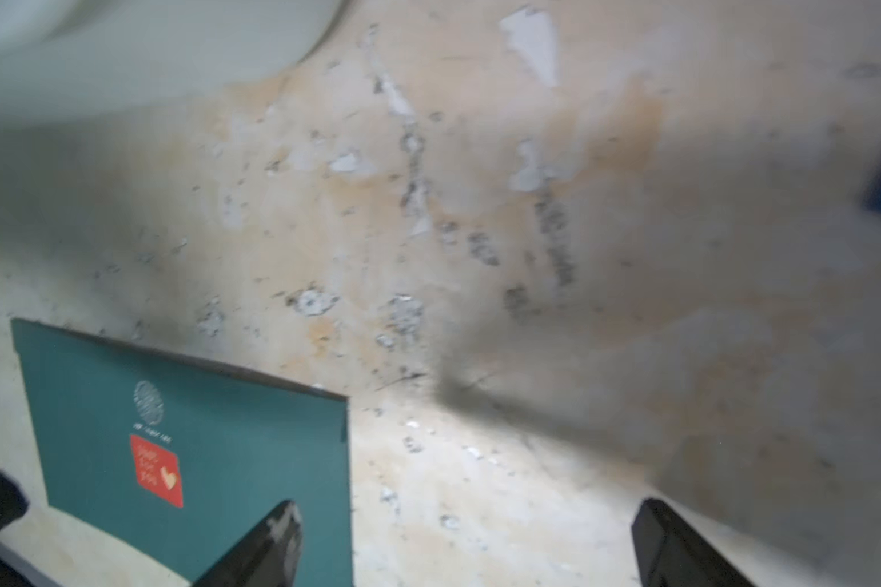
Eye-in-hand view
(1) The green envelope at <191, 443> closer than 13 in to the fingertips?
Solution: Yes
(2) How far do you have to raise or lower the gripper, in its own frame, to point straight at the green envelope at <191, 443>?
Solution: Down 1.7 in
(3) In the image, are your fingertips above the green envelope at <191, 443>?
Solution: No
